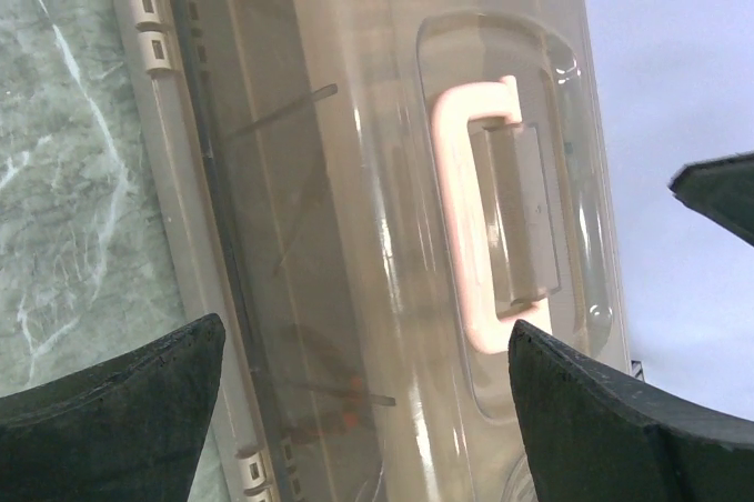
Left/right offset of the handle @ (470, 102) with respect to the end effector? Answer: right 4.0 centimetres
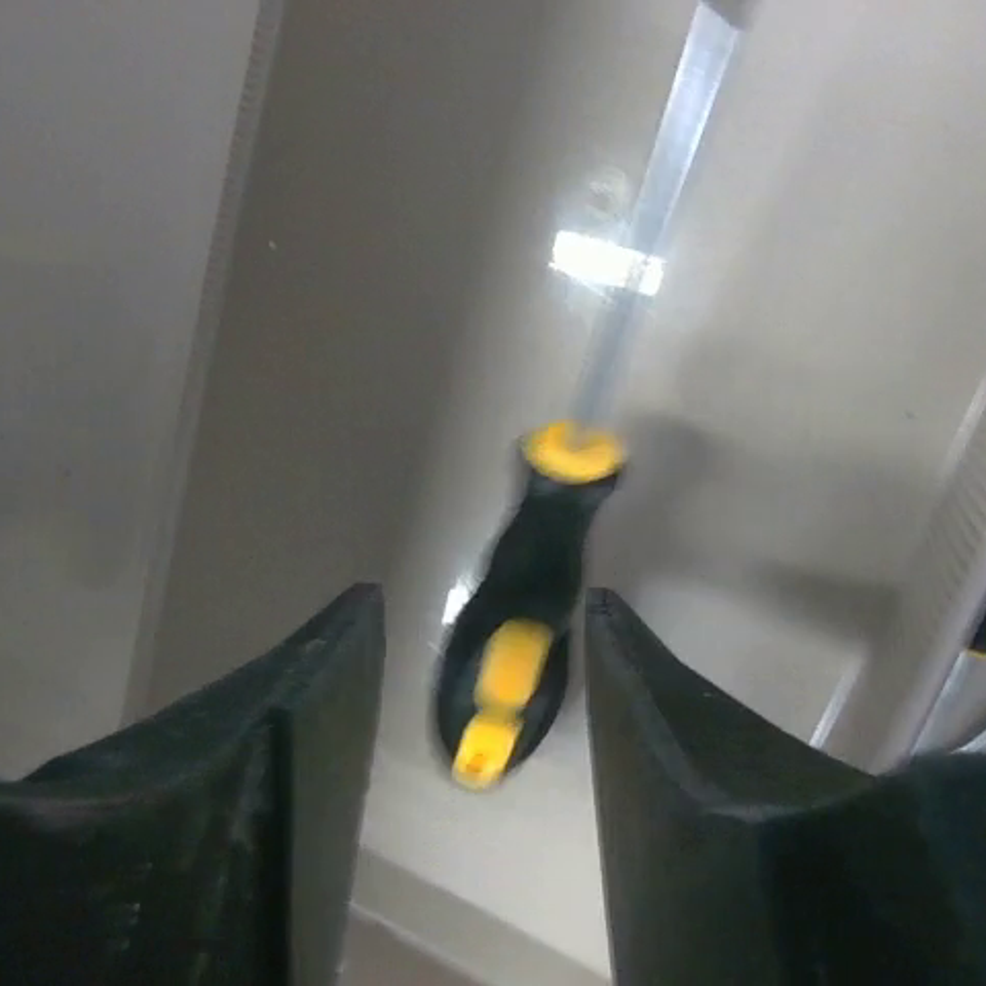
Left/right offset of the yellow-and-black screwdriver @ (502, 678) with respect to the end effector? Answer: right 0.4 centimetres
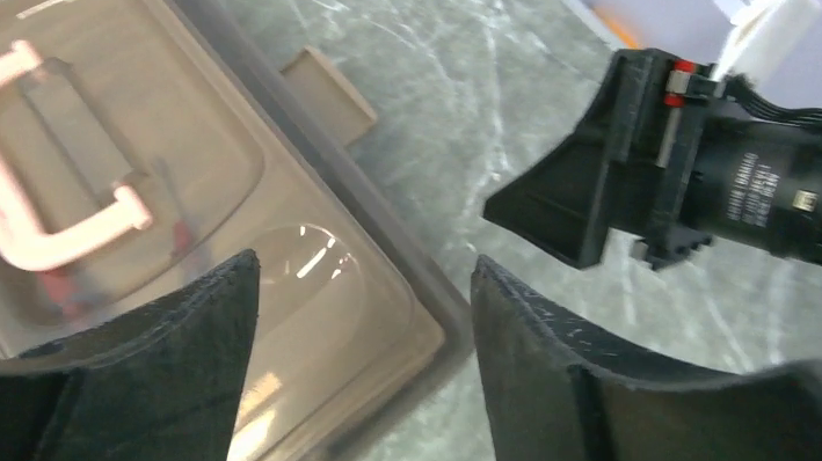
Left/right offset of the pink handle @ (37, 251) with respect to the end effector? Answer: left 14.9 centimetres
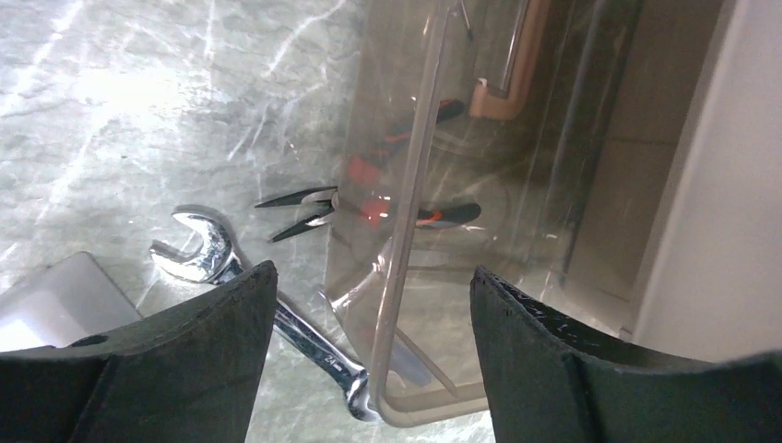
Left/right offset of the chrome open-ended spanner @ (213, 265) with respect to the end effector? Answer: left 10.6 centimetres
